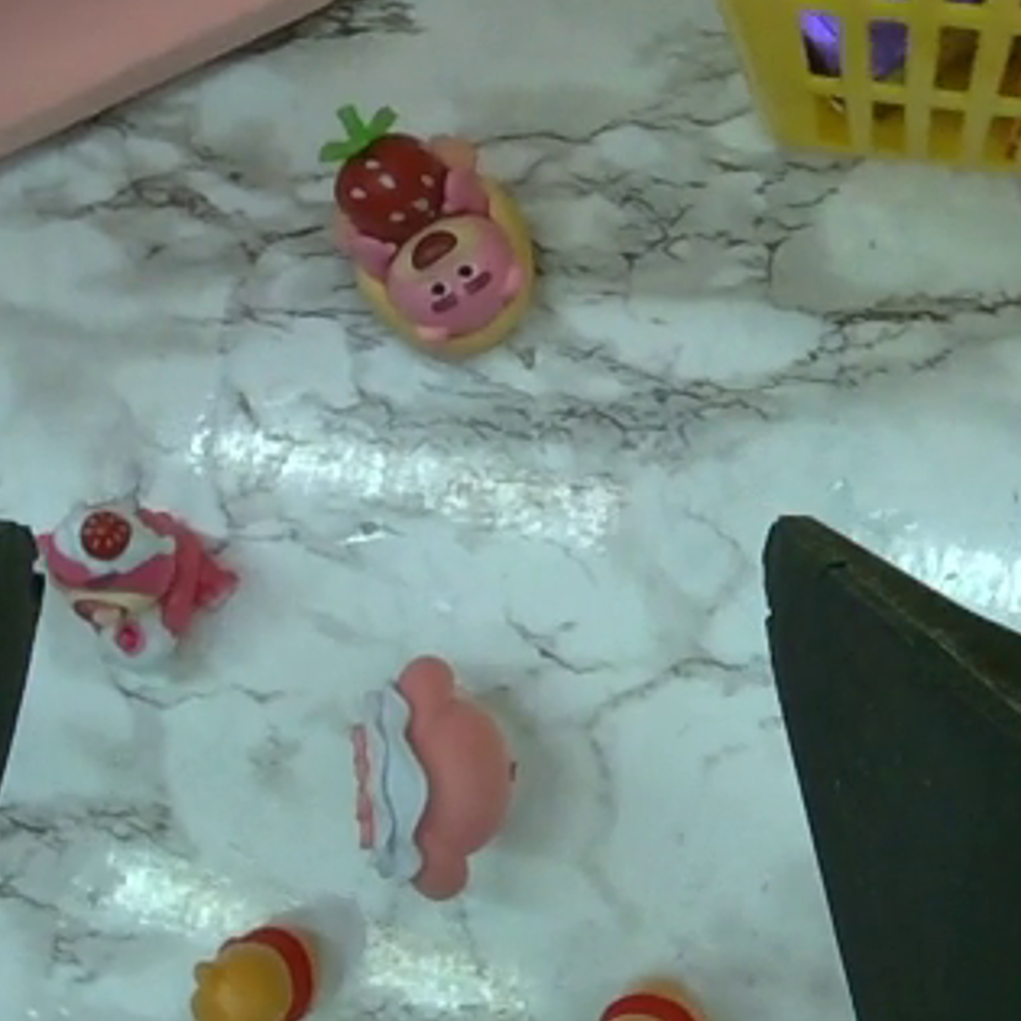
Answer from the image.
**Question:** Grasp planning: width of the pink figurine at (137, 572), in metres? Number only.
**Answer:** 0.038

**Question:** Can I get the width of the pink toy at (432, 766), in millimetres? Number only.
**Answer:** 43

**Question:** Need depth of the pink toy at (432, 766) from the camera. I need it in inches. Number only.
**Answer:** 12.2

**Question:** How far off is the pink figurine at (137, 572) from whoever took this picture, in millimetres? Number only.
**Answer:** 351

